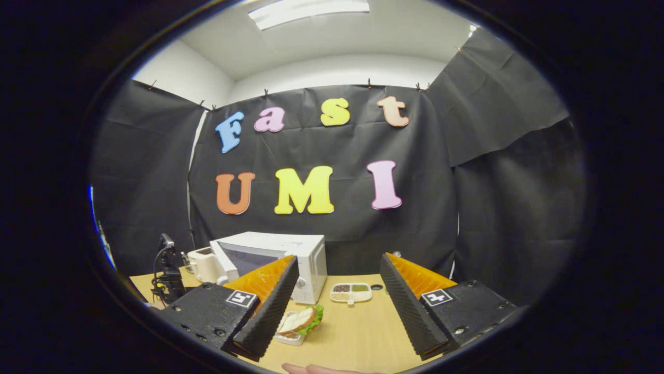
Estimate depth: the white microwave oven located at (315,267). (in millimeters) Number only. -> 515
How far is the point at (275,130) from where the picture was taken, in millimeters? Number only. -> 1004
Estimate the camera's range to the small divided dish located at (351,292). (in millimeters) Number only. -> 534
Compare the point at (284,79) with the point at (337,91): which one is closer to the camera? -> point at (337,91)
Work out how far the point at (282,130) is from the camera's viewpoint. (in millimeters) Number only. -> 1006
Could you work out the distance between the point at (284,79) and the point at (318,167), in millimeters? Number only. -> 1595
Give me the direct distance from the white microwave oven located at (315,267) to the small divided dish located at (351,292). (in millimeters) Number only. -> 208
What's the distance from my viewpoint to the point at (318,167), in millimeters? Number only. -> 958
